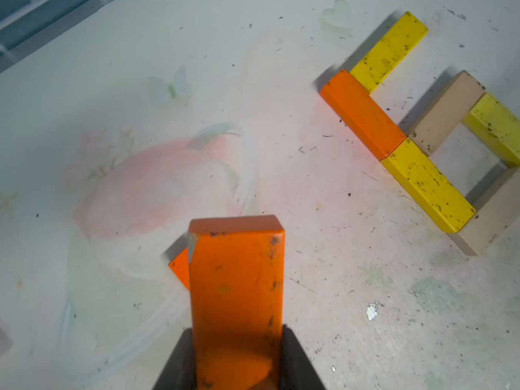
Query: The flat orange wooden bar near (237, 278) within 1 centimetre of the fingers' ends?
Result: No.
